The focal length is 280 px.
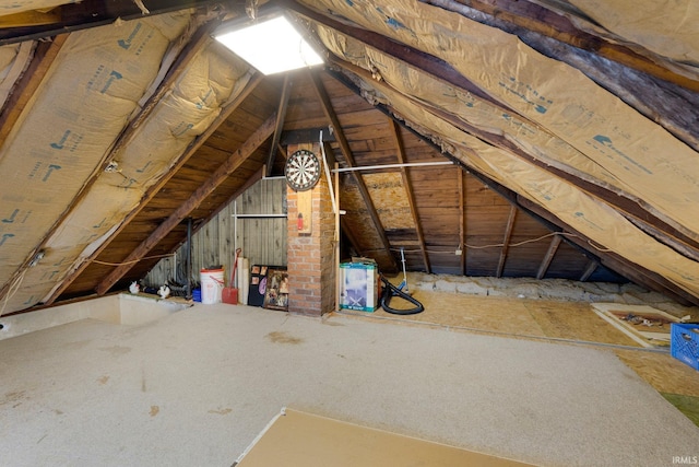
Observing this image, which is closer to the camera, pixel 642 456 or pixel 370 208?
pixel 642 456

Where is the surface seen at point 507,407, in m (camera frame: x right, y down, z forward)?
(1.02, 1.12, 1.78)

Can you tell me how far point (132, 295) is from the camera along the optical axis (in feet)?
13.9

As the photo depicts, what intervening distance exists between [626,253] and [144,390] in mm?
4065

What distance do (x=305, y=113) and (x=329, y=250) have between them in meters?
1.67

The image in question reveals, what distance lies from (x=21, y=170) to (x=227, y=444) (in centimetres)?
234

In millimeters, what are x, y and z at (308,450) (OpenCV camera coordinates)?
(-200, 1056, 1347)

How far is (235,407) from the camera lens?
1772 mm

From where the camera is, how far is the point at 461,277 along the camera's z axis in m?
4.95

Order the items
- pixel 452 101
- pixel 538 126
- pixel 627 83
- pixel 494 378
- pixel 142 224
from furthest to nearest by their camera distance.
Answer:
pixel 142 224 > pixel 494 378 > pixel 452 101 > pixel 538 126 > pixel 627 83

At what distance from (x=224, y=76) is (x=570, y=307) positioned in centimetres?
489

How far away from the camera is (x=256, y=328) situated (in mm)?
3049

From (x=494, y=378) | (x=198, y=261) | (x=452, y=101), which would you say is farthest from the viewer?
(x=198, y=261)

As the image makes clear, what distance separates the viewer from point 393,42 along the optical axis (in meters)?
1.30

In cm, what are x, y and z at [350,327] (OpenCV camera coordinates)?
(1, 105, 309)

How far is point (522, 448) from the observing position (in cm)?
145

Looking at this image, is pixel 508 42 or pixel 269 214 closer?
pixel 508 42

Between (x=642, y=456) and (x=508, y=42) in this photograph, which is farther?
(x=642, y=456)

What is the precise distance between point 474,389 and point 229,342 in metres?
2.18

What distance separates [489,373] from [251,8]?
2.89 meters

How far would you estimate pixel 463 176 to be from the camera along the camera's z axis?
11.0ft

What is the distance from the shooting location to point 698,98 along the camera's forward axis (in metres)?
0.72

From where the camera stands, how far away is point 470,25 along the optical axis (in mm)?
847
